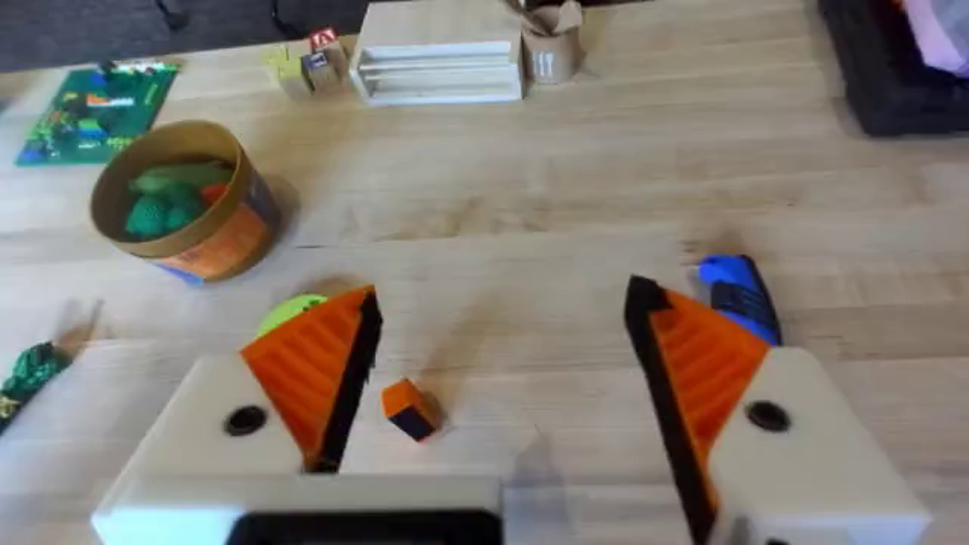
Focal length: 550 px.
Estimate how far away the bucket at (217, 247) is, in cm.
52.0
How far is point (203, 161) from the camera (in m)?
0.56
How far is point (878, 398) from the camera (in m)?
0.42
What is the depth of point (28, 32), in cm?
241.1
